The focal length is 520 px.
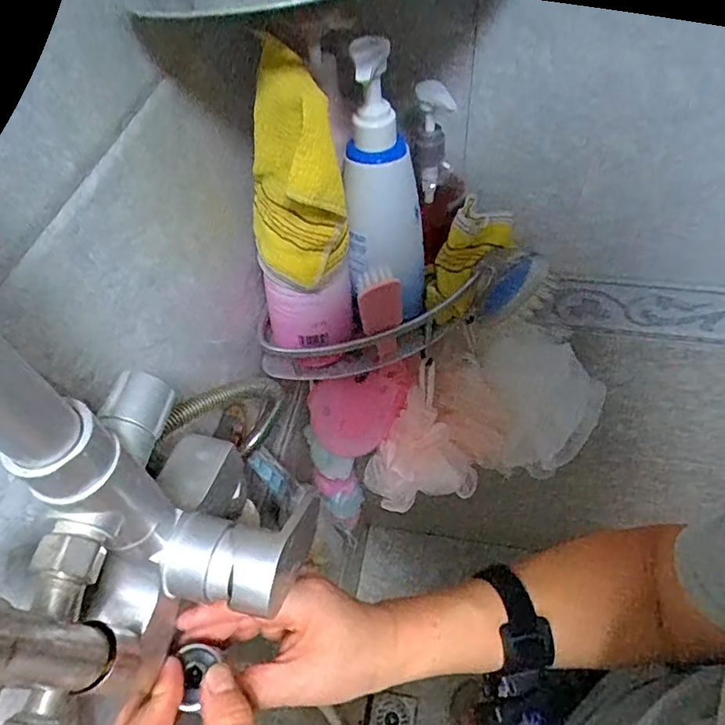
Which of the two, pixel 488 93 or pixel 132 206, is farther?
pixel 488 93

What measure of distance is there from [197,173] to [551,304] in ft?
1.288

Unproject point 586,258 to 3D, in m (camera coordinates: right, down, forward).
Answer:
(0.220, -0.102, 0.515)

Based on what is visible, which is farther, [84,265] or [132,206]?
[132,206]

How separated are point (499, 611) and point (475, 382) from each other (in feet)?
0.746

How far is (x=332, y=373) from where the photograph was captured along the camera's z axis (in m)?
0.468

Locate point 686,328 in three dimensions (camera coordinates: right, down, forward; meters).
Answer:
(0.348, -0.037, 0.563)

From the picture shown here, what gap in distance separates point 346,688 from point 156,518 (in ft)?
0.537

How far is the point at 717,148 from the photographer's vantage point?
40.2cm

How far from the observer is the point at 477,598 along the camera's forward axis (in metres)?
0.365

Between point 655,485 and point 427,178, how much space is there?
2.326 feet

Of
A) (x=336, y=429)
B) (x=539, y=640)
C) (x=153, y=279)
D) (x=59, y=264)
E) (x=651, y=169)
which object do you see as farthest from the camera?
(x=336, y=429)

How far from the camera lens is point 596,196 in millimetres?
457

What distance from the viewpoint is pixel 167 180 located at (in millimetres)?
310

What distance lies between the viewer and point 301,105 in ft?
0.940

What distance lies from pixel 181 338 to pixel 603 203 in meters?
0.375

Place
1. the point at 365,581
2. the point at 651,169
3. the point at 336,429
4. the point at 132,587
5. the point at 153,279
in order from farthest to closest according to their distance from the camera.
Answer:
the point at 365,581 → the point at 336,429 → the point at 651,169 → the point at 153,279 → the point at 132,587

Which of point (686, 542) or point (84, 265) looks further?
point (686, 542)

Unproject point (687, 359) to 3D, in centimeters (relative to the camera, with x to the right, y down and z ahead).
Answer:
(37.3, -0.3, 60.3)

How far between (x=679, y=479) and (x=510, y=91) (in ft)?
2.321

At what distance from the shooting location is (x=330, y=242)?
360 millimetres

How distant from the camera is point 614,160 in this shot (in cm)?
41.6

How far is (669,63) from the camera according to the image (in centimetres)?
29.0
